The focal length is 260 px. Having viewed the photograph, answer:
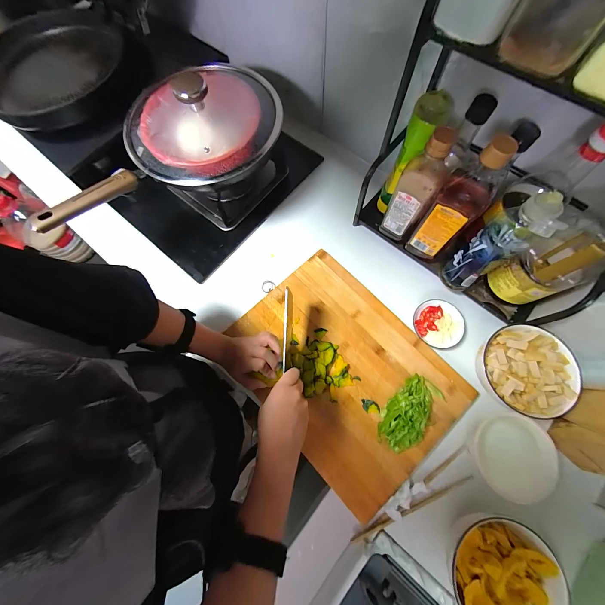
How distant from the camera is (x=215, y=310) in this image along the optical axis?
2.294 ft

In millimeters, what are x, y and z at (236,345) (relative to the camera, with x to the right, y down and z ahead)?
(-118, 77, 461)

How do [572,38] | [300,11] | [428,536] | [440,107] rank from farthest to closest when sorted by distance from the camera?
[300,11], [428,536], [440,107], [572,38]

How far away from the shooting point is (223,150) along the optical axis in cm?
48.3

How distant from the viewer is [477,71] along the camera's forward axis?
40.3 cm

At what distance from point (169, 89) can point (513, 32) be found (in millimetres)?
565

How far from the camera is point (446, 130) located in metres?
0.34

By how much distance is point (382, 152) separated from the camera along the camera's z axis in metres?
0.46

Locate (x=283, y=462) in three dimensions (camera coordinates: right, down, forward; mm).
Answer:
(-24, 197, 318)

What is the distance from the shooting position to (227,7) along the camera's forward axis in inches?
25.87

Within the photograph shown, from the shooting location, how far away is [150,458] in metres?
0.25

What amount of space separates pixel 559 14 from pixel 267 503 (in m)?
0.55

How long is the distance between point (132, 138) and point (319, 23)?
20.30 inches

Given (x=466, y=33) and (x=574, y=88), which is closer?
(x=574, y=88)

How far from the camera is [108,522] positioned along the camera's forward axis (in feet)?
0.70

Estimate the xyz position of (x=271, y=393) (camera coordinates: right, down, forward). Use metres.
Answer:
(-0.044, 0.129, 0.367)

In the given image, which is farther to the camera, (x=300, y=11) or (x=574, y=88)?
(x=300, y=11)

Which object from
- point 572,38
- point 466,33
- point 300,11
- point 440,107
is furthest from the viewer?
point 300,11

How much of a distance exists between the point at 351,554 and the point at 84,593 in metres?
0.39

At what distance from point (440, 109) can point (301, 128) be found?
0.37m

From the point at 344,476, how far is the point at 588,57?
0.59m

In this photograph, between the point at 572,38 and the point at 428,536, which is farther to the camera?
the point at 428,536

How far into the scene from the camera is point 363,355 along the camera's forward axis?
50.2 cm
